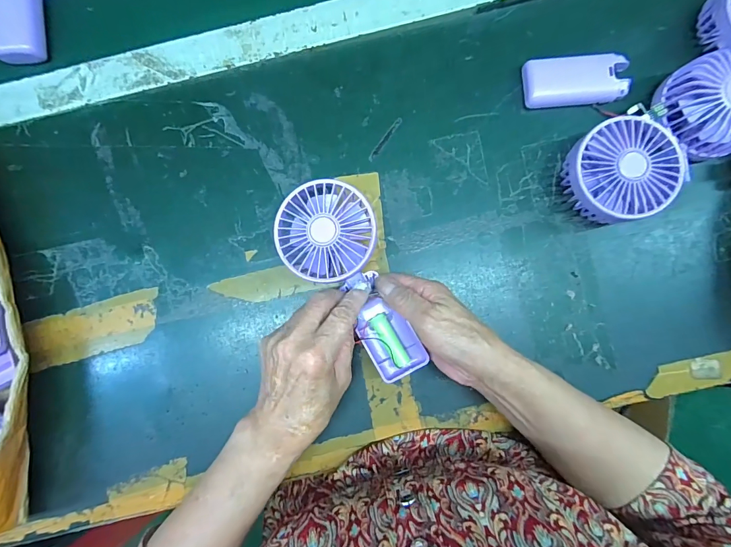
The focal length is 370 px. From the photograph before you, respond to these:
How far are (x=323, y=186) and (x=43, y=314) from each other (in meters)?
0.30

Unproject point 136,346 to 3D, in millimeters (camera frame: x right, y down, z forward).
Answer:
(-221, 71, 354)

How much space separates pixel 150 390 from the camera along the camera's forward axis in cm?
35.1

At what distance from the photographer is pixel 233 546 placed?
0.887 ft

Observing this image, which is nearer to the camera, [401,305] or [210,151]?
[401,305]

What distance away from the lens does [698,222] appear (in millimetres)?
364

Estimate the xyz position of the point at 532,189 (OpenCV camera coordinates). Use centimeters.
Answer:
(15.8, -8.0, 36.3)

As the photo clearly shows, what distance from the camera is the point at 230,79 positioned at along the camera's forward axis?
0.37 meters

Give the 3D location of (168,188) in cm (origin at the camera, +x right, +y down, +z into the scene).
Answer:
(-19.2, -8.2, 36.1)

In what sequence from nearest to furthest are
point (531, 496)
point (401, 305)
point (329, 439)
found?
1. point (531, 496)
2. point (401, 305)
3. point (329, 439)

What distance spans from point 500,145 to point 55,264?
44.8cm

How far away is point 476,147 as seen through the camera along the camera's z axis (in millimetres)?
366

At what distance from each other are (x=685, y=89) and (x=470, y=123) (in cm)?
17.9

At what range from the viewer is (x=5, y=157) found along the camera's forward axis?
35.5cm

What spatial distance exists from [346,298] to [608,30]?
371 millimetres

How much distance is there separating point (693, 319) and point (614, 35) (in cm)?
28.4

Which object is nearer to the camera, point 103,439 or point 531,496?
point 531,496

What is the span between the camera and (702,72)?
33.0 centimetres

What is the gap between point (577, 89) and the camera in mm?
358

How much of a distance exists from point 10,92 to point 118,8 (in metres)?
0.13

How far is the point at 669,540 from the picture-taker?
0.794 ft

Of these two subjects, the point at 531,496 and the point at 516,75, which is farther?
the point at 516,75

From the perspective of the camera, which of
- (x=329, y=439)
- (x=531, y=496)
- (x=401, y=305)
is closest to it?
(x=531, y=496)
